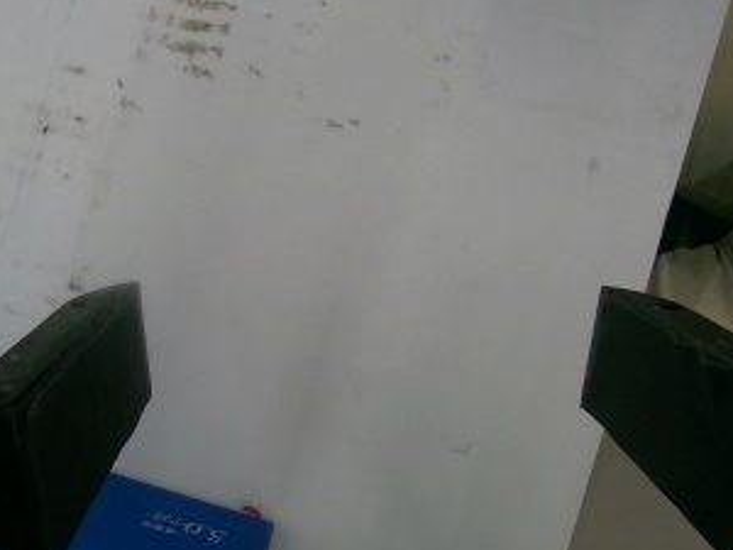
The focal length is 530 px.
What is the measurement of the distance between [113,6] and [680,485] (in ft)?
0.93

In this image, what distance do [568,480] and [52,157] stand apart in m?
0.29

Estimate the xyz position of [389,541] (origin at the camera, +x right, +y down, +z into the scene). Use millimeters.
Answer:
(10, 125, 251)

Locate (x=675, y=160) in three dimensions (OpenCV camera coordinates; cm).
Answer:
(14.4, -5.4, 26.4)

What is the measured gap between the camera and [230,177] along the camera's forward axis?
0.25 metres

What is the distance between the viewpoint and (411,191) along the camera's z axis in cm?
25.3

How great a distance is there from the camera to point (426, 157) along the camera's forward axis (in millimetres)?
254

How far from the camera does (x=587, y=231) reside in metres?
0.26

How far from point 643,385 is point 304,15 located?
0.23 m

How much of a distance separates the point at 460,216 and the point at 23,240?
0.686ft

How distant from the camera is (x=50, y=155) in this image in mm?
240

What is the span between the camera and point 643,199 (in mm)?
262

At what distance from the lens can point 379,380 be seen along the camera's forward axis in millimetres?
251

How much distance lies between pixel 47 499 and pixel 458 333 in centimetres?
20.9

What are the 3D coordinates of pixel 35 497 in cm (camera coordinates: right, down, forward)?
(-4.0, 2.7, 6.0)

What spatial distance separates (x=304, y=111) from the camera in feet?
0.82

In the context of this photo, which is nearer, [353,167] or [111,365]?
[111,365]

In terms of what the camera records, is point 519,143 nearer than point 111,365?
No

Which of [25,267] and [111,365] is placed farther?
[25,267]

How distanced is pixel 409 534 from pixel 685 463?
0.20m

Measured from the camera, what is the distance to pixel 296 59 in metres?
0.25
